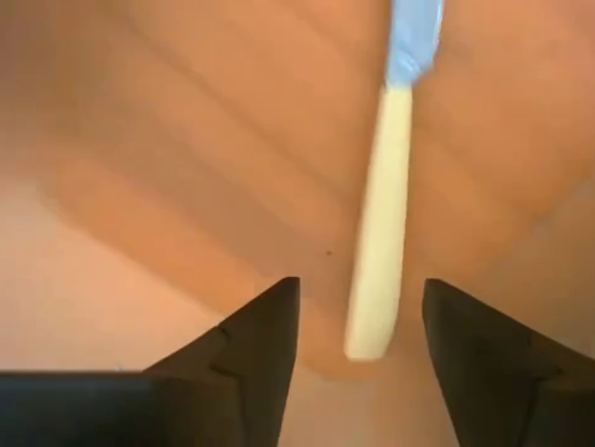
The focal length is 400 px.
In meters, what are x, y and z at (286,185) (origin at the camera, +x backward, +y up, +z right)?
(-0.163, 0.015, -0.004)

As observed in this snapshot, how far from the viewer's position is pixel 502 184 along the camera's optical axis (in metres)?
0.15

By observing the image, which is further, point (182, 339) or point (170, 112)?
point (182, 339)

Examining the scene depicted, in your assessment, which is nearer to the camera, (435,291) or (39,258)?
(435,291)

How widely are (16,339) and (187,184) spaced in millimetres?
133

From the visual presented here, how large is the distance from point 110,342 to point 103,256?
5.0 cm

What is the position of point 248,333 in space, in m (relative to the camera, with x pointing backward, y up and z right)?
(-0.073, -0.020, -0.009)

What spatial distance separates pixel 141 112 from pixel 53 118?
0.04m

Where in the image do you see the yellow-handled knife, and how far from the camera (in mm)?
(379, 224), 155 mm

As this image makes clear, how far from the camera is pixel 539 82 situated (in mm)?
135

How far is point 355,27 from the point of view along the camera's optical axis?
0.449 feet

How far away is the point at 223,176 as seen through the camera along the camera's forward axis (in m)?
0.17

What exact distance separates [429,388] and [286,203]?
11.8cm

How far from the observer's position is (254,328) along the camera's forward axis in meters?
0.07

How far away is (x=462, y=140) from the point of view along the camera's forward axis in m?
0.15

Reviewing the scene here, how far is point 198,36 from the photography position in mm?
146

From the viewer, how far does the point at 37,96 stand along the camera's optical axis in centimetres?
16.3

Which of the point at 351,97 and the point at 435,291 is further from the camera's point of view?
the point at 351,97
